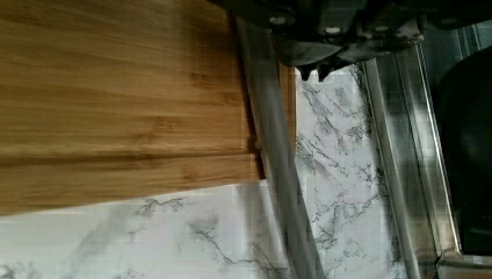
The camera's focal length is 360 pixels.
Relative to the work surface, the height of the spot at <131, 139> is 1.8 centimeters.
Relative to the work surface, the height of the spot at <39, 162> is 1.8 centimeters.
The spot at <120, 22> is 1.9 centimeters above the work surface.
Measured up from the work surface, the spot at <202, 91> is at 1.9 centimeters.
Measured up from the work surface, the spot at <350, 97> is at 0.0 centimeters.
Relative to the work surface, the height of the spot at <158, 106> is 1.8 centimeters.
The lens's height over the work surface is 14.9 centimeters.
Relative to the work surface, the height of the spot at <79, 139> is 1.8 centimeters.
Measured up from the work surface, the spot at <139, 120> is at 1.8 centimeters.
